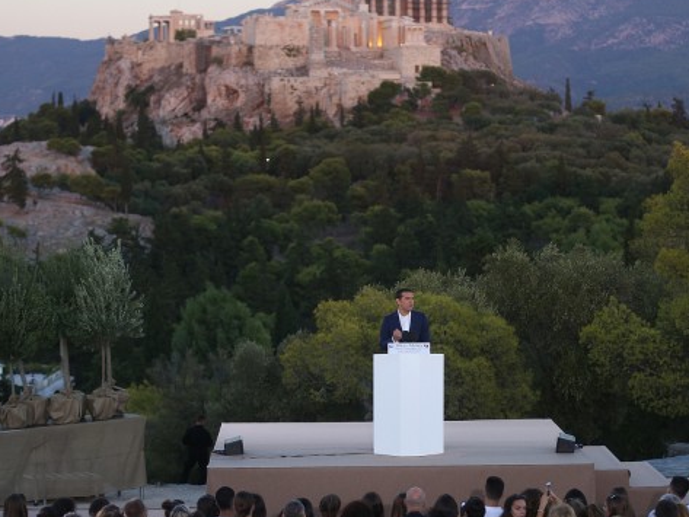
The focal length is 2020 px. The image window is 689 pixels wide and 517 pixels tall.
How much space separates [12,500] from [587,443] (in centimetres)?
2776

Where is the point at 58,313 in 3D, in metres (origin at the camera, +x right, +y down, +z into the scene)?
(-4.22, 0.82, 29.89)

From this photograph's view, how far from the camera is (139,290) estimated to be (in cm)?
7013

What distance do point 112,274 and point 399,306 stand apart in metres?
8.26

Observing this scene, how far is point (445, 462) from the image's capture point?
23183 millimetres

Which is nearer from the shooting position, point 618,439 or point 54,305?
point 54,305

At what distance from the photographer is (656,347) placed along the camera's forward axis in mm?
37073

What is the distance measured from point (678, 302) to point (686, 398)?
1737 millimetres

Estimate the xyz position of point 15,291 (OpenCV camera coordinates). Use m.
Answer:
(-4.78, 0.49, 29.38)

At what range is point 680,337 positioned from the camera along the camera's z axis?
37.2 metres

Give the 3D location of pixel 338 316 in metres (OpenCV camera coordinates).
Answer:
(-0.13, 1.33, 46.29)

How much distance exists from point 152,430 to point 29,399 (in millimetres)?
16752

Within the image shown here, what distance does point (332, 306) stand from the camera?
47599mm

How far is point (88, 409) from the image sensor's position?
29228mm

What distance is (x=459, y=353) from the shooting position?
43011 millimetres

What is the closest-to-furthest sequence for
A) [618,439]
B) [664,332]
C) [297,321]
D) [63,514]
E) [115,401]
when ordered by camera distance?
[63,514] → [115,401] → [664,332] → [618,439] → [297,321]

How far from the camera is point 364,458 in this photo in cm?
2392

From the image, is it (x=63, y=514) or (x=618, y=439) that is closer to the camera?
(x=63, y=514)

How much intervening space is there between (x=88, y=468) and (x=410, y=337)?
7.25 m

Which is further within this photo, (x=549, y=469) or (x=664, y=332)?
(x=664, y=332)

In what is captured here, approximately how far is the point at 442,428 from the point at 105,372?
313 inches

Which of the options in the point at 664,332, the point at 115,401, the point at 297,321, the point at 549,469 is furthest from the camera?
the point at 297,321

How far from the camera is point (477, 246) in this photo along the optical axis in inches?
2704
